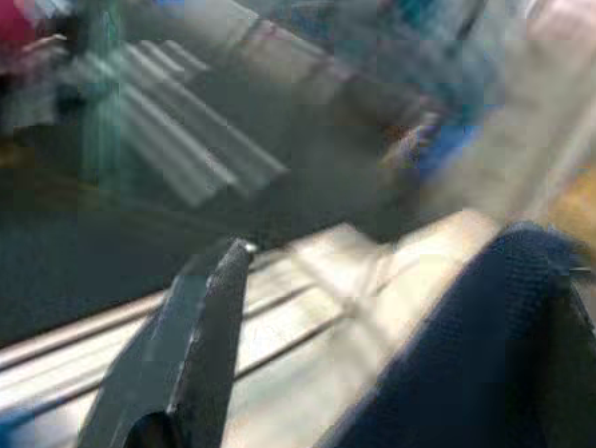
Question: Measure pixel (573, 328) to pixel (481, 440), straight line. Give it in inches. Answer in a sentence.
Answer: Taking depth into account, pixel (573, 328) and pixel (481, 440) are 1.4 inches apart.

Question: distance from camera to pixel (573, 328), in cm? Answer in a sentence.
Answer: From where the picture was taken, pixel (573, 328) is about 8.0 centimetres away.

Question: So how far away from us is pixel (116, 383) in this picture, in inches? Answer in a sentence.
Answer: In this image, the depth of pixel (116, 383) is roughly 2.9 inches.

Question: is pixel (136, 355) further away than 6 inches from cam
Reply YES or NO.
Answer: NO.

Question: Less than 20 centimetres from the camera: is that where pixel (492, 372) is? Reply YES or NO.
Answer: YES.

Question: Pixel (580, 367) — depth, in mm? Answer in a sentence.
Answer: The distance from the camera to pixel (580, 367) is 78 millimetres.

